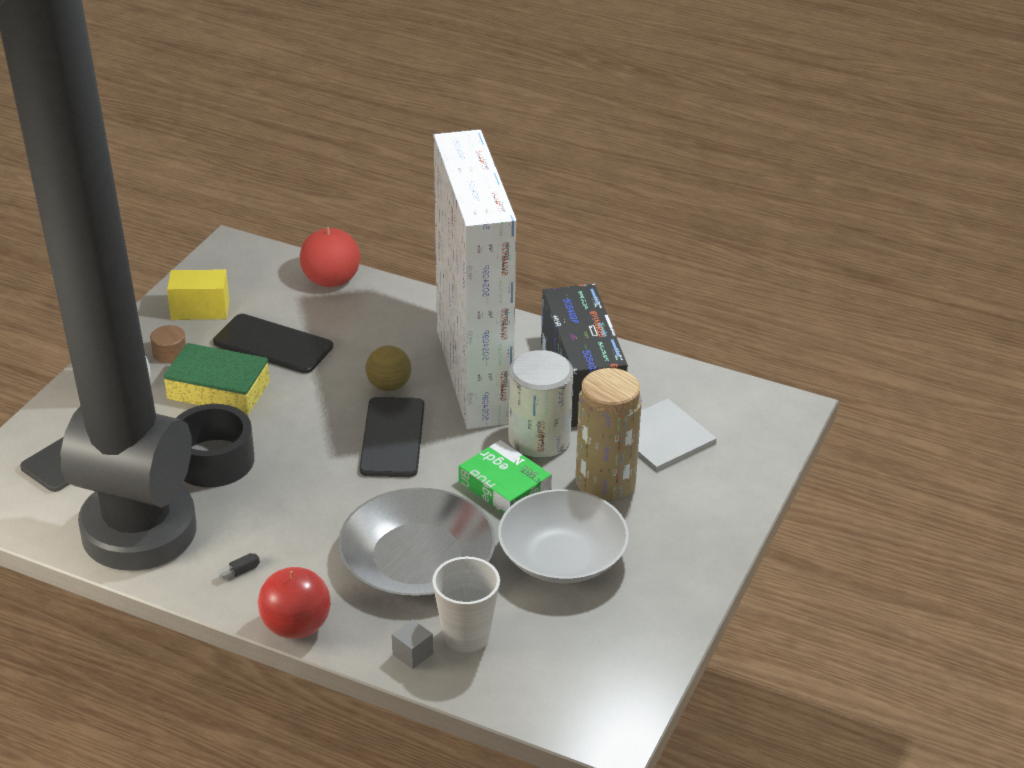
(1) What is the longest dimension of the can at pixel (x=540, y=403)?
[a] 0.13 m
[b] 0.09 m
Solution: [a]
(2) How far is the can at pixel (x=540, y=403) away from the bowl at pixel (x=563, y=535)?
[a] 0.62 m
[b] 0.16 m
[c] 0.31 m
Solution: [b]
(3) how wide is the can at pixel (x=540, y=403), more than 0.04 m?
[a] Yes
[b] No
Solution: [a]
